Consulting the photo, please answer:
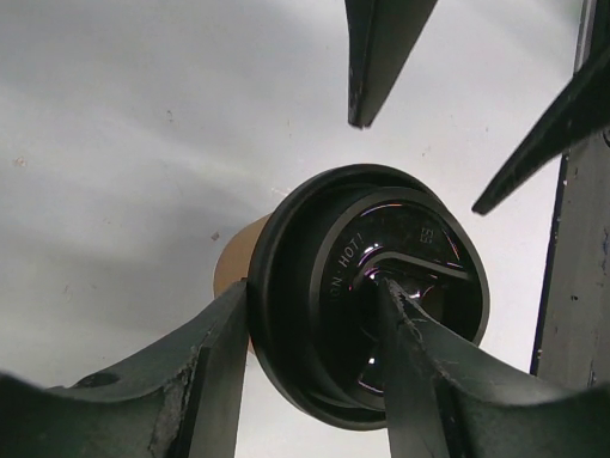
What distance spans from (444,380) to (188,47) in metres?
0.20

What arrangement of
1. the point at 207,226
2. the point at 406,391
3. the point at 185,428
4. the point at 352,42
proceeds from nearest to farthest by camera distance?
the point at 185,428 → the point at 406,391 → the point at 352,42 → the point at 207,226

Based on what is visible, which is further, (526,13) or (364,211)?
(526,13)

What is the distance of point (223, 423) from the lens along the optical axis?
0.335 ft

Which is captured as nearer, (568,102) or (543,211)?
(568,102)

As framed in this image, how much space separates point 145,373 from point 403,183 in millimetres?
112

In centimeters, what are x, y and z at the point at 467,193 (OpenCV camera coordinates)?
(10.7, -2.4, 30.6)

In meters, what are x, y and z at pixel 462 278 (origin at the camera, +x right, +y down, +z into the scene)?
(0.054, 0.017, 0.157)

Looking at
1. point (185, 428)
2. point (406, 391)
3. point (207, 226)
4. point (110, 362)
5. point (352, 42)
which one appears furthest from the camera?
point (207, 226)

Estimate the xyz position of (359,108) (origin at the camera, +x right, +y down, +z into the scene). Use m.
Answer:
(0.019, -0.041, 0.161)

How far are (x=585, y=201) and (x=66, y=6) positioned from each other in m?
0.37

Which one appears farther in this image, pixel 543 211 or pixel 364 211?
pixel 543 211

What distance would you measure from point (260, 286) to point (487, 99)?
0.835 feet

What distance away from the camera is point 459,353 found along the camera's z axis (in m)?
0.09

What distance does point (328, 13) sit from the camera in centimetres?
26.3

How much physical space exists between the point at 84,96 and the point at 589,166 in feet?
1.21

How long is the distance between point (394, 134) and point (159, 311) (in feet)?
0.55

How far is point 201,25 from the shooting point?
228 mm

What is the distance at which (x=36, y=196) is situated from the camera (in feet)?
0.62

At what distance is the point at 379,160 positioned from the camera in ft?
0.90

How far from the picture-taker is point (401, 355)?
10.1 centimetres

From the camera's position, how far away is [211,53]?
0.23m

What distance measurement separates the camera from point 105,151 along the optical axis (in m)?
0.20
